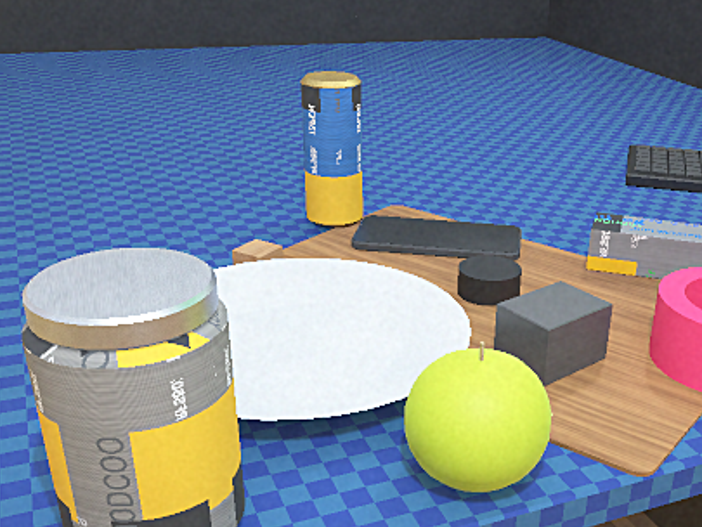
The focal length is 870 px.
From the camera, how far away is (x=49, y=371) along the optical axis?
14.92 inches

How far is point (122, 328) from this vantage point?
368mm

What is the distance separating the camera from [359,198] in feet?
2.725

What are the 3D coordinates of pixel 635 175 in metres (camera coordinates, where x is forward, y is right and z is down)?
(0.952, 0.316, -0.099)

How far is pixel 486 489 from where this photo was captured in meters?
0.446

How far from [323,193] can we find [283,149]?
0.280 m

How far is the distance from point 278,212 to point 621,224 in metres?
0.336

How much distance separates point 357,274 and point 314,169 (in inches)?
6.16

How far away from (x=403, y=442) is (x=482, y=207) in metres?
0.429

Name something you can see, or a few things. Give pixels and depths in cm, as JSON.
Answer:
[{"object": "jar", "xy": [136, 404], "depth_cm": 37.8}, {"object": "block", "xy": [553, 330], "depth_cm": 54.5}, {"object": "plate", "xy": [331, 335], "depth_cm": 62.5}, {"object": "phone", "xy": [437, 238], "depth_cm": 78.4}]

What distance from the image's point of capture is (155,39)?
1.658 m

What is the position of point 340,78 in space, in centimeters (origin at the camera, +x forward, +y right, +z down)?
(79.0, -0.7, -16.1)

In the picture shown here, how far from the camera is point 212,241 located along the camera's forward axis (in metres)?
0.809

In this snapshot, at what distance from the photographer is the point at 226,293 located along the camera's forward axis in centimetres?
67.2

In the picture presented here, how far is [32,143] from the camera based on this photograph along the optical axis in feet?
3.601
